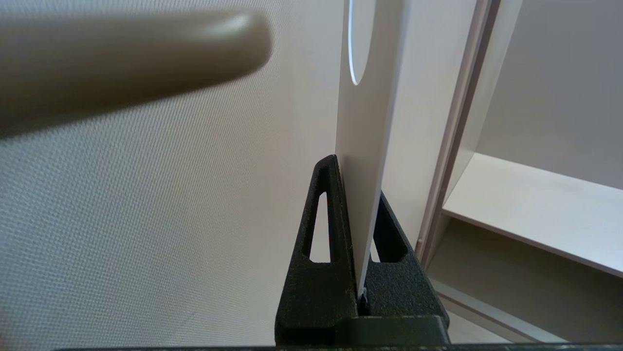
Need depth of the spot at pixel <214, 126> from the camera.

About 18.2 cm.

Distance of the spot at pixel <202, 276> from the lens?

I'd say 21.4 cm.

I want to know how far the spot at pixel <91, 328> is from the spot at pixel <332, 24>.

Around 25.0 cm.

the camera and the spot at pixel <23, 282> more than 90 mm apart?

yes

